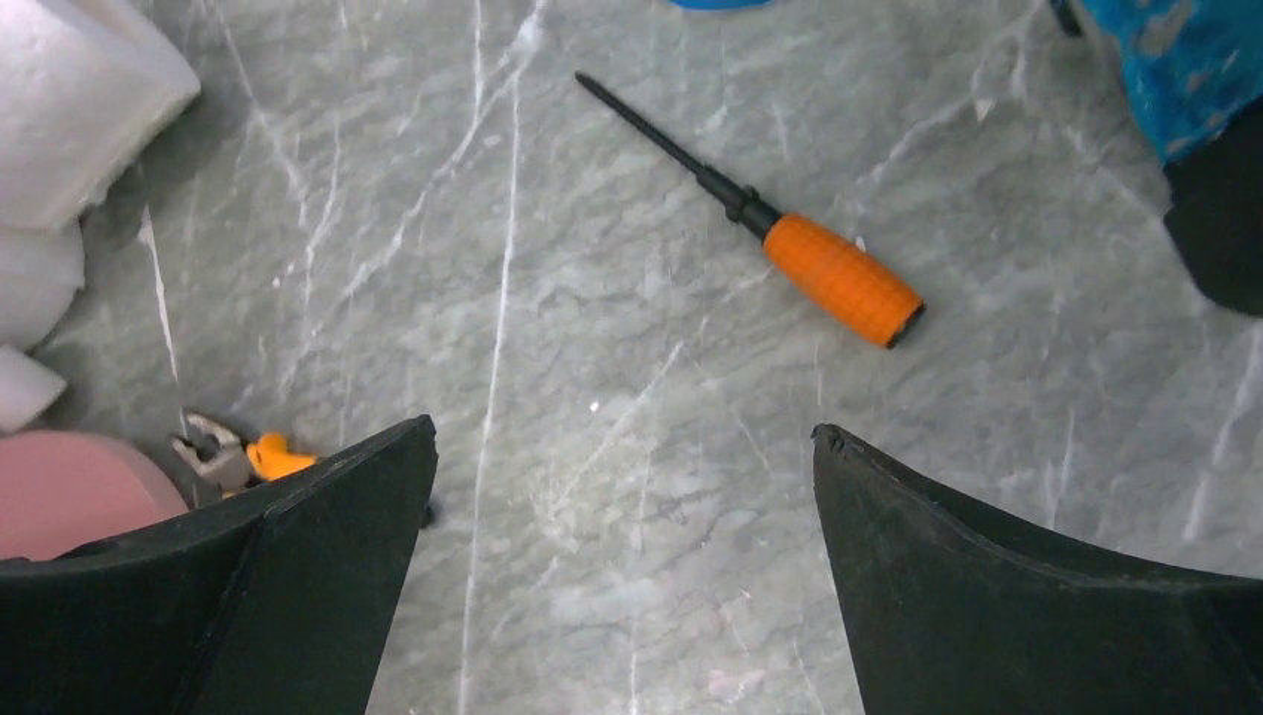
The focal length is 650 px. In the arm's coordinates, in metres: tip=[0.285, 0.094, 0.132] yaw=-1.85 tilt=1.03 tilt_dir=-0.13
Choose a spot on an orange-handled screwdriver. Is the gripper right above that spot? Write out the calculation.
Orange-handled screwdriver: at (852, 286)
Spot straight below the gripper: (706, 440)
Error right in the picture ~ 0.060 m
Error up in the picture ~ 0.056 m
Picture right, in the arm's axes = (cos(yaw), sin(yaw)) = (cos(-1.85), sin(-1.85)) = (-0.276, -0.961)
Picture up, in the arm's axes = (-sin(yaw), cos(yaw)) = (0.961, -0.276)
Move = error right * picture right + error up * picture up = 0.060 * (-0.276, -0.961) + 0.056 * (0.961, -0.276) = (0.037, -0.073) m
Target = tip + move = (0.285, 0.094) + (0.037, -0.073) = (0.322, 0.021) m
Length of the move = sqrt(0.037**2 + (-0.073)**2) = 0.082 m
Lined up (within 0.02 m)? 0.082 >= 0.02, so no
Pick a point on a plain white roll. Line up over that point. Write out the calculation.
Plain white roll: at (99, 82)
Spot straight below the gripper: (706, 440)
Error right in the picture ~ -0.257 m
Error up in the picture ~ 0.158 m
Picture right, in the arm's axes = (cos(yaw), sin(yaw)) = (cos(-1.85), sin(-1.85)) = (-0.276, -0.961)
Picture up, in the arm's axes = (-sin(yaw), cos(yaw)) = (0.961, -0.276)
Move = error right * picture right + error up * picture up = -0.257 * (-0.276, -0.961) + 0.158 * (0.961, -0.276) = (0.223, 0.203) m
Target = tip + move = (0.285, 0.094) + (0.223, 0.203) = (0.508, 0.297) m
Length of the move = sqrt(0.223**2 + 0.203**2) = 0.302 m
Lined up to begin with (within 0.02 m)? 0.302 >= 0.02, so no
